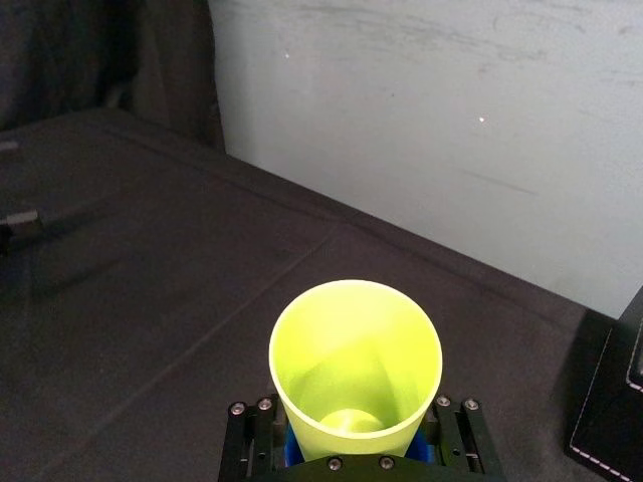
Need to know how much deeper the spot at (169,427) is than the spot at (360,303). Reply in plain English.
By about 10.4 cm.

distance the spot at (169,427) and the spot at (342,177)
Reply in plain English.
Close to 64.2 cm.

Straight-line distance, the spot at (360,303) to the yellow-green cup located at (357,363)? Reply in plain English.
3.0 cm or so.

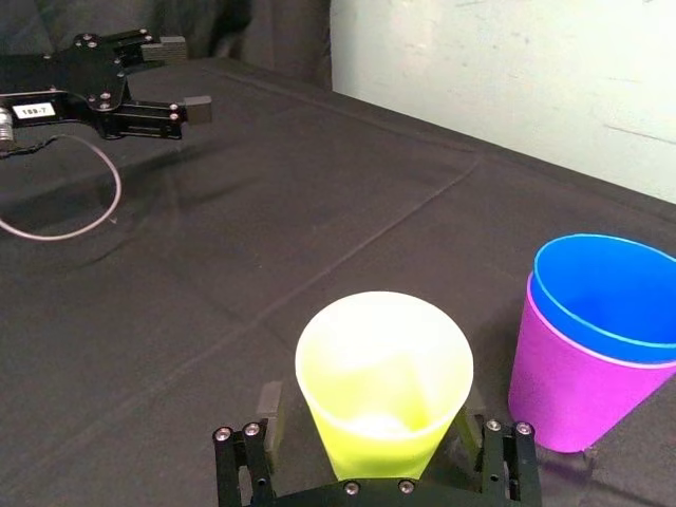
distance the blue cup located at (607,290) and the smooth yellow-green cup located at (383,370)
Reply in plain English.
Close to 11.2 cm.

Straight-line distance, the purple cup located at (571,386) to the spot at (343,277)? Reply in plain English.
17.1 cm or so.

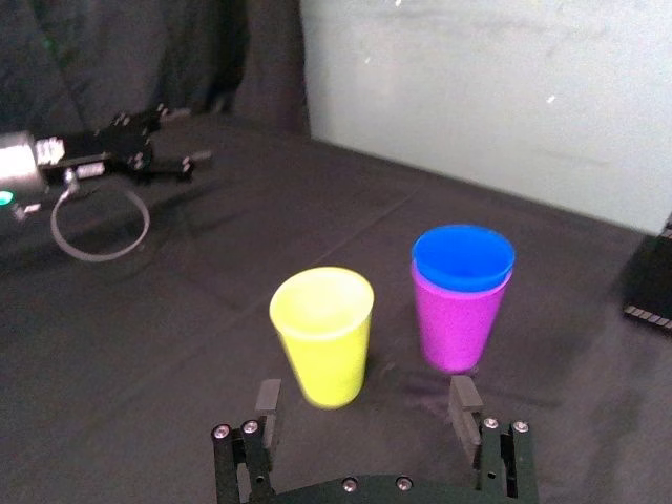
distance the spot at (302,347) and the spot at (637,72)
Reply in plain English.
Close to 63.7 cm.

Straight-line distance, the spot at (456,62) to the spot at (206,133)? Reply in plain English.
48.5 cm or so.

